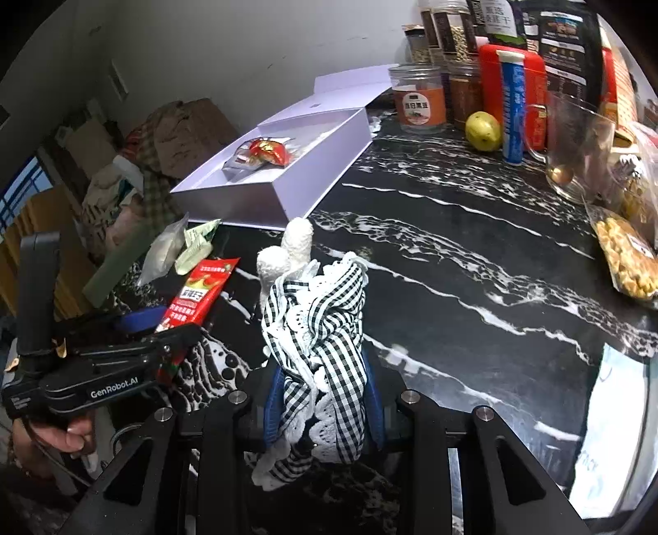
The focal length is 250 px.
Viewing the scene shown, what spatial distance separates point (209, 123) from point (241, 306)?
90.6 cm

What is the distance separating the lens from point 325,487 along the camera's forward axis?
0.330 ft

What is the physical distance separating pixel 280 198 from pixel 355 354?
0.164 meters

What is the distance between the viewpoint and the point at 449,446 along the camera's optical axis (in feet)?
0.208

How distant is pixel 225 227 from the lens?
293 millimetres

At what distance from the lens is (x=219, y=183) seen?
37.9 centimetres

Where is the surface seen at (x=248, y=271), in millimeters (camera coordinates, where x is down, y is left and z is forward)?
(-8, 70, 225)

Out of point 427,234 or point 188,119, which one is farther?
point 188,119

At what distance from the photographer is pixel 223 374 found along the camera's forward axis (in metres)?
0.163

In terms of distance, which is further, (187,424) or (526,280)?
(526,280)

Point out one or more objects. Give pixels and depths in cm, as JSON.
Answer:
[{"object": "checkered plush toy", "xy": [317, 325], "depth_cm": 10.7}]

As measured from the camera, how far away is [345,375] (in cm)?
9.7

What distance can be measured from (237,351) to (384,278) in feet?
0.389

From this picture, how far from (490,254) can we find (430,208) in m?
0.074

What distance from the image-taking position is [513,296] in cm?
13.6

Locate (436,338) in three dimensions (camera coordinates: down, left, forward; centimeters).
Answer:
(3.4, -6.6, 13.8)

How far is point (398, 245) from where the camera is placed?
19.3 cm

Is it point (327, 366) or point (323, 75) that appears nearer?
point (327, 366)
